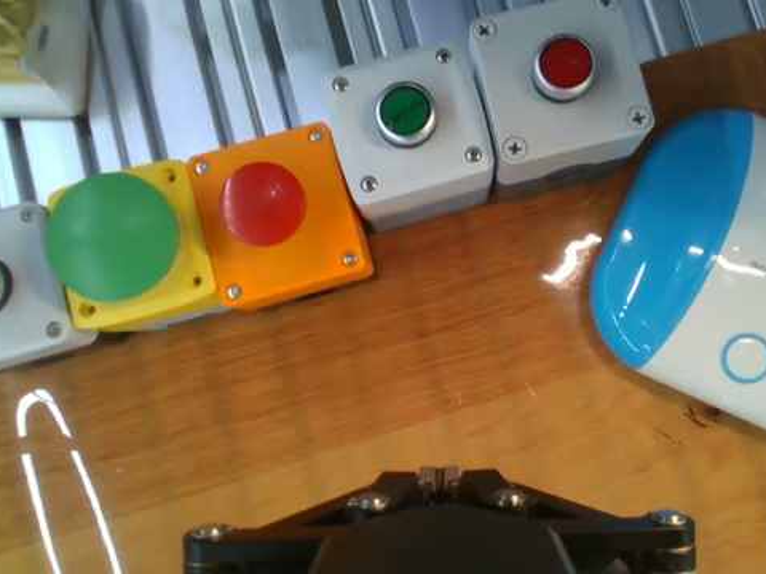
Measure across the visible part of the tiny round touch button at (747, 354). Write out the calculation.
True span ≈ 2.4 cm
Edges: (747, 335), (747, 381)
Apparent span = 381 - 335 = 46 px
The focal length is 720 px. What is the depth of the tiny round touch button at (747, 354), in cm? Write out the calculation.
Distance from the camera = focal length * true span / apparent span = 720 * 2.4 / 46 = 37.6 cm
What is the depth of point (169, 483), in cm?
39.9
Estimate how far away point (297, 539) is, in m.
0.113
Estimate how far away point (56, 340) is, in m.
0.343
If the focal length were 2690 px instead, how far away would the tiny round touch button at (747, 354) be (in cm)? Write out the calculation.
Distance from the camera = focal length * true span / apparent span = 2690 * 2.4 / 46 = 140.3 cm
